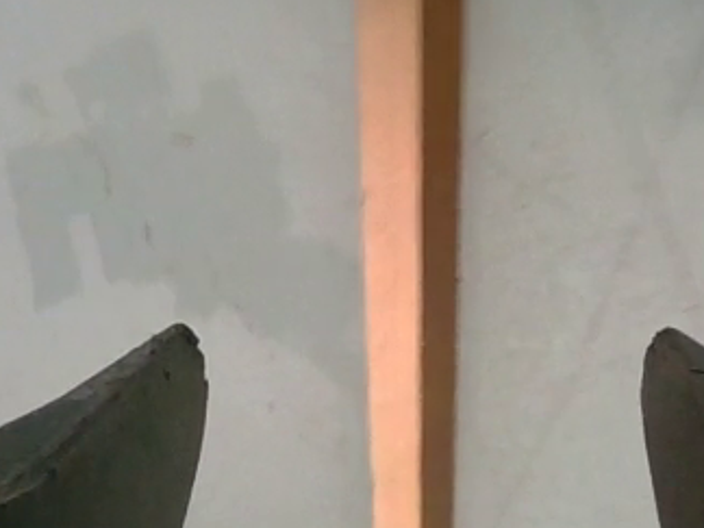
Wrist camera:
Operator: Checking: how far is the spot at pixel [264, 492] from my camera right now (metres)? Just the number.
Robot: 0.305
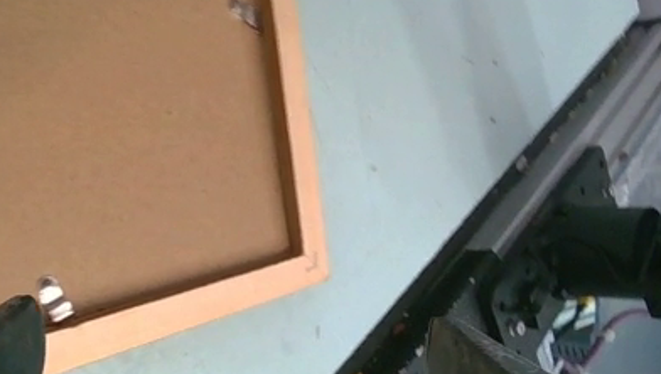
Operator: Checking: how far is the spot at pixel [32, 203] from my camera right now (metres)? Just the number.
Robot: 0.235
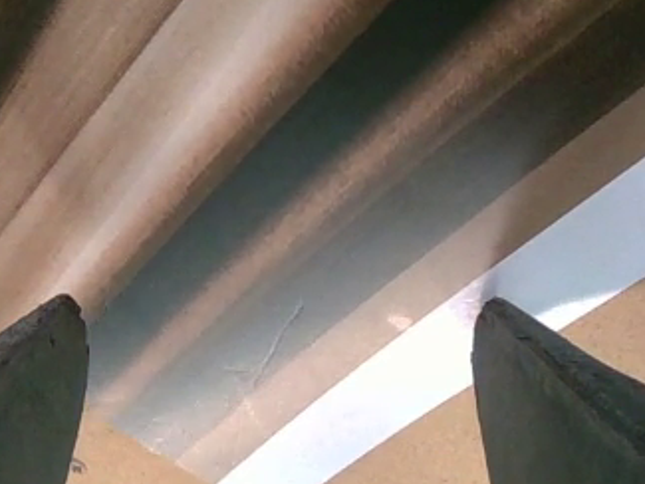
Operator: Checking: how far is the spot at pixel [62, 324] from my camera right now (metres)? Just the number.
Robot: 0.129
